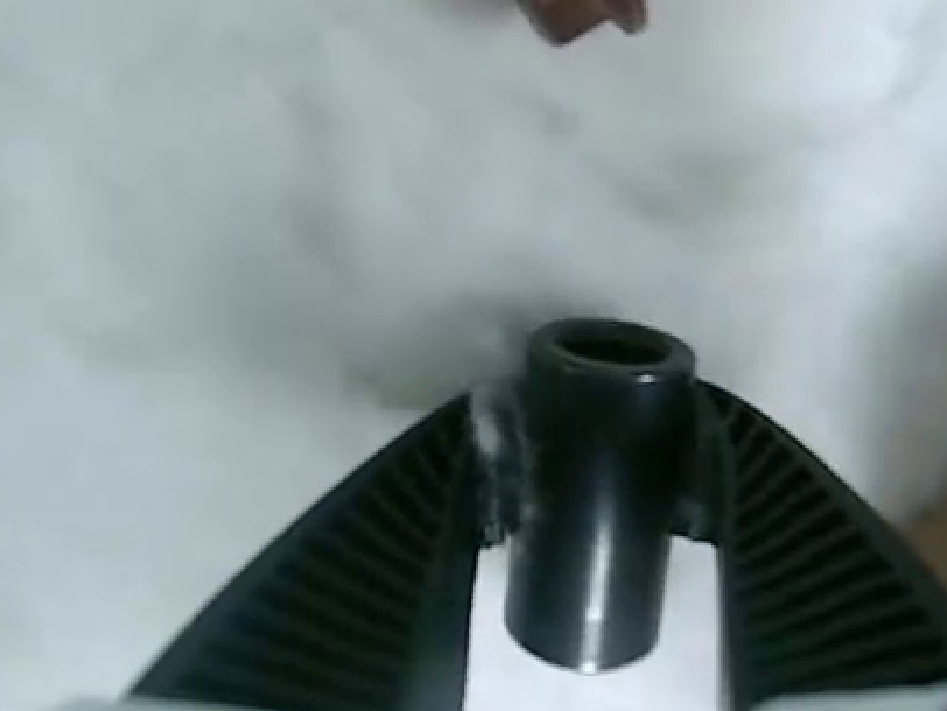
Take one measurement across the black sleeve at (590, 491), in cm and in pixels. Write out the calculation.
Physical size ~ 4.4 cm
Endpoints: (587, 319), (595, 671)
Size in pixels = sqrt((595 - 587)**2 + (671 - 319)**2) = 352 px
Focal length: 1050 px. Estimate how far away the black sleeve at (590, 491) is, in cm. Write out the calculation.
Distance = focal length * physical size / size in pixels = 1050 * 4.4 / 352 = 13.1 cm
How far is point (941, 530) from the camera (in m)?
0.157
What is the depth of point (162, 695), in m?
0.085
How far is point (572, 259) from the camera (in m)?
0.143
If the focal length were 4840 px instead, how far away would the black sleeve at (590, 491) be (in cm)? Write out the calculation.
Distance = focal length * physical size / size in pixels = 4840 * 4.4 / 352 = 60.5 cm
